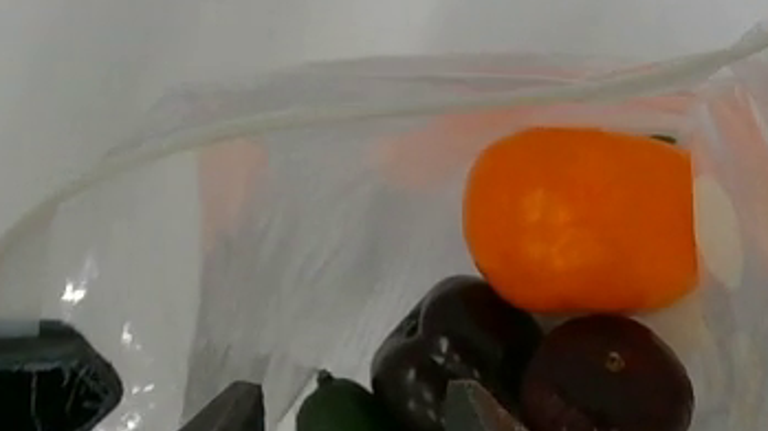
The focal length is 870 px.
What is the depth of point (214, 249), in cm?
41.2
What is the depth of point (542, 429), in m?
0.269
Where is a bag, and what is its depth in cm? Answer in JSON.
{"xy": [218, 218], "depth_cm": 41.2}
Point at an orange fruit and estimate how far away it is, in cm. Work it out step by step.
Location: (579, 218)
Edge pixels: (465, 219), (694, 219)
Apparent size = 694 − 465 = 229 px
Actual size ≈ 7.3 cm
Depth = focal length × actual size / apparent size = 870 × 7.3 / 229 = 27.7 cm
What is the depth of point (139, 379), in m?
0.426
